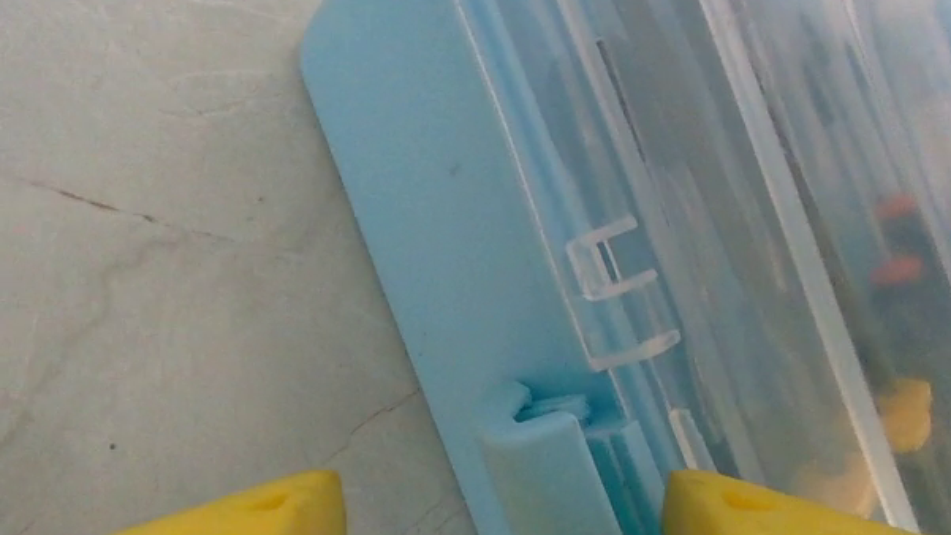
**Question:** What's the distance from the claw tips to the side latch at pixel (568, 523)? Roughly is fine.
**Answer:** about 0.01 m

